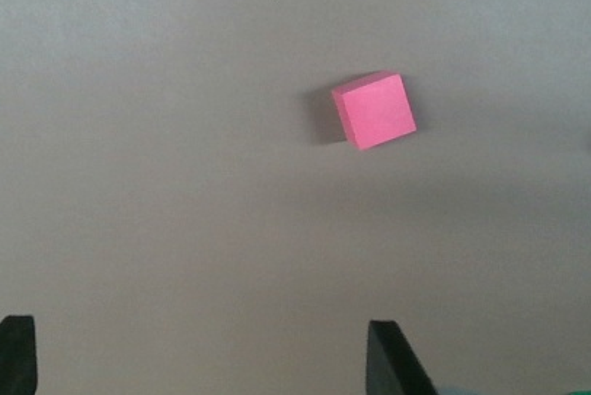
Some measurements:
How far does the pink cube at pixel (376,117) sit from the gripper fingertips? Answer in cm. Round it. 42
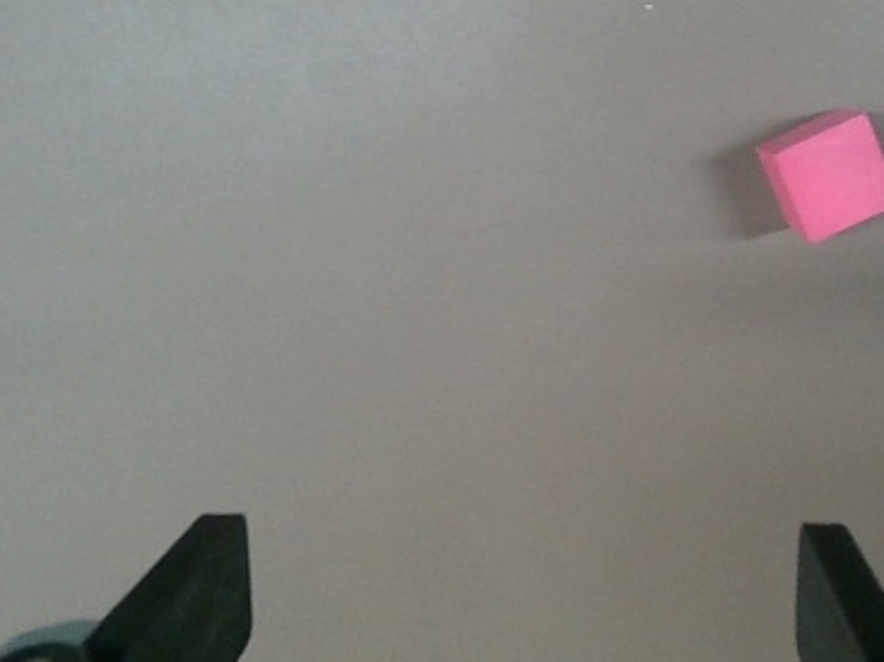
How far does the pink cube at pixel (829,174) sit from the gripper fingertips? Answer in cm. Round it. 43
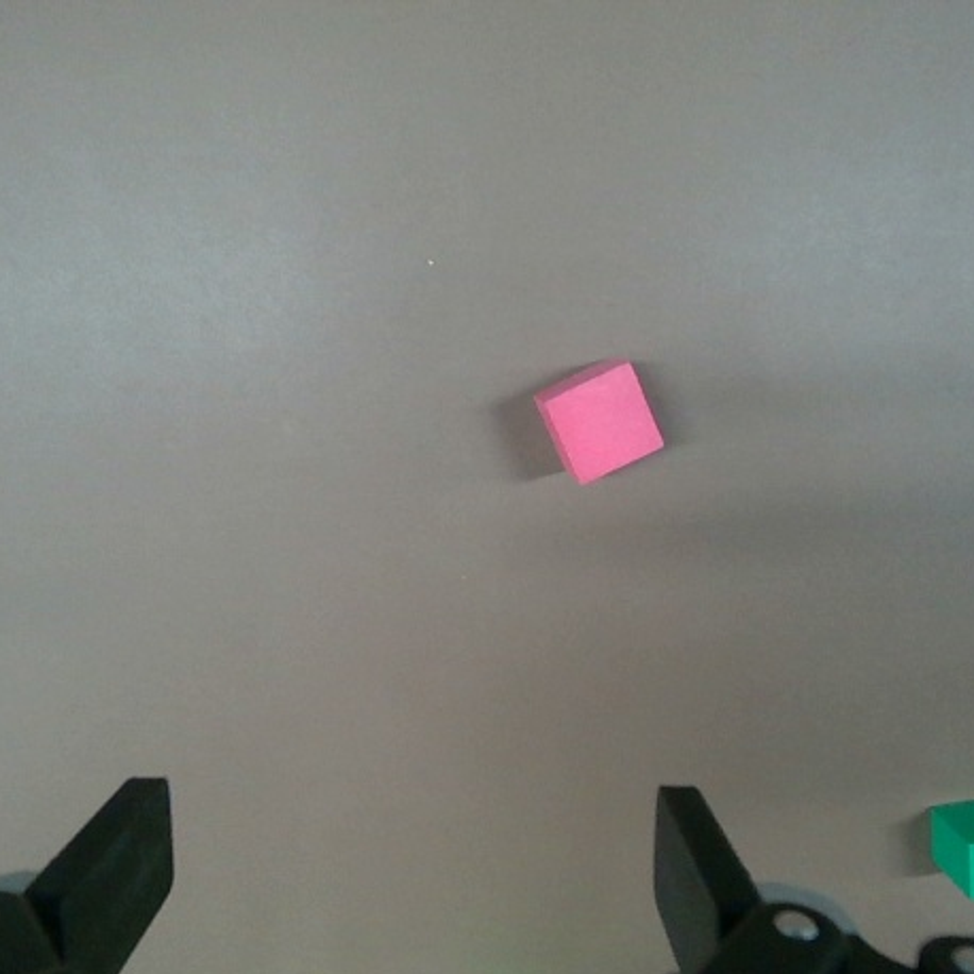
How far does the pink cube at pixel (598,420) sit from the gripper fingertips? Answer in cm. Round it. 39
